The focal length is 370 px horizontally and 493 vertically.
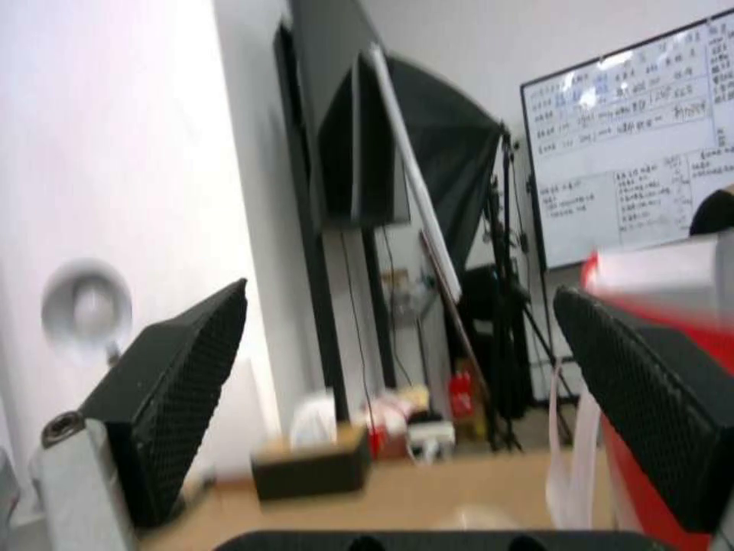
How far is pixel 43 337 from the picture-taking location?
1.090 m

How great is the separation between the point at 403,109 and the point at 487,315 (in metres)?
1.735

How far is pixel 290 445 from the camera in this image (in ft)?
2.649

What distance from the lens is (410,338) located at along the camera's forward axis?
188.3 cm

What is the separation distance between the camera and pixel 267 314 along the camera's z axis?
34.11 inches

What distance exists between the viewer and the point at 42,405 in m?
1.122

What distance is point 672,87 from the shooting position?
2055 mm

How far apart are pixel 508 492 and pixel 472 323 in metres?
2.091

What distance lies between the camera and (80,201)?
1.000 m

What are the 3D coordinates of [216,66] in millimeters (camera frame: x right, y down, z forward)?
(-347, -368, 848)

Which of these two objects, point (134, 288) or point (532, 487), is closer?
point (532, 487)

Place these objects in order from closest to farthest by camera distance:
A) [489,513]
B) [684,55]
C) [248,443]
1. [489,513]
2. [248,443]
3. [684,55]

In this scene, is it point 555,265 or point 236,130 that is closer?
point 236,130

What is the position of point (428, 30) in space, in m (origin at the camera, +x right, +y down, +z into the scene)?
(0.435, -1.327, 2.625)

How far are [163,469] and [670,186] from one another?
2.737 m

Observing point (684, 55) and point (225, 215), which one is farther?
point (684, 55)

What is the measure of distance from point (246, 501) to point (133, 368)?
0.845m

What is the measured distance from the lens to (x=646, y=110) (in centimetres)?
209.7

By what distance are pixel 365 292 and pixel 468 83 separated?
174.8cm

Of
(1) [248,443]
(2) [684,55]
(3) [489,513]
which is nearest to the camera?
(3) [489,513]

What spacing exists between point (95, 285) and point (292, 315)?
56.0cm

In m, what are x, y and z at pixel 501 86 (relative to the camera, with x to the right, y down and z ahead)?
(0.906, -0.982, 2.497)

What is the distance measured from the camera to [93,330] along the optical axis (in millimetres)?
1027
